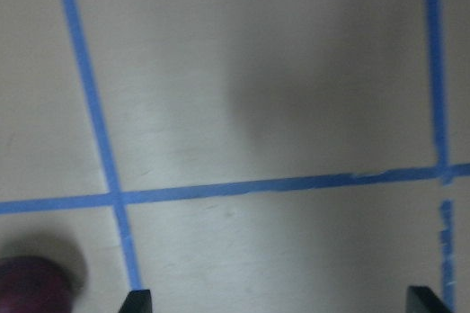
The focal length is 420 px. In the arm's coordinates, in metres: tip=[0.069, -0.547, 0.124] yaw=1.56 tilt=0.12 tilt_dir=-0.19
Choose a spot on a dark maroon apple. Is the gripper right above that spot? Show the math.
Dark maroon apple: pixel (13, 307)
Where the gripper would land: (266, 186)
Error right in the image ~ -0.162 m
Error up in the image ~ -0.063 m
Image right, in the arm's axes = (cos(yaw), sin(yaw)) = (cos(1.56), sin(1.56)) = (0.011, 1.000)
Image up, in the arm's axes = (-sin(yaw), cos(yaw)) = (-1.000, 0.011)
Move = error right * image right + error up * image up = -0.162 * (0.011, 1.000) + (-0.063) * (-1.000, 0.011) = (0.061, -0.163) m
New position = tip + move = (0.069, -0.547) + (0.061, -0.163) = (0.130, -0.710) m
Length of the move = sqrt(0.061**2 + (-0.163)**2) = 0.174 m
Lined up (within 0.02 m)? 0.174 >= 0.02, so no
